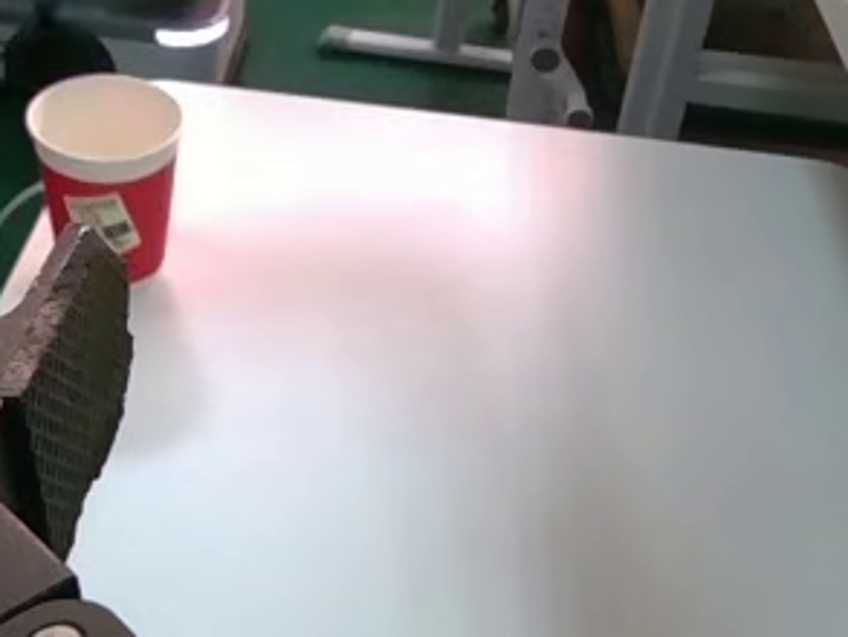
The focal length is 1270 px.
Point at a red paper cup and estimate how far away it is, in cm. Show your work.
Pixel: (99, 157)
Edge pixels: (38, 166), (176, 184)
Size in the image = √((176 - 38)² + (184 - 166)²) = 139 px
Actual size ≈ 7.8 cm
Depth = focal length × actual size / size in the image = 1270 × 7.8 / 139 = 71.3 cm
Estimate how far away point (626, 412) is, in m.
0.724
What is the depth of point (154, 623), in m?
0.590
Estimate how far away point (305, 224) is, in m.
0.846
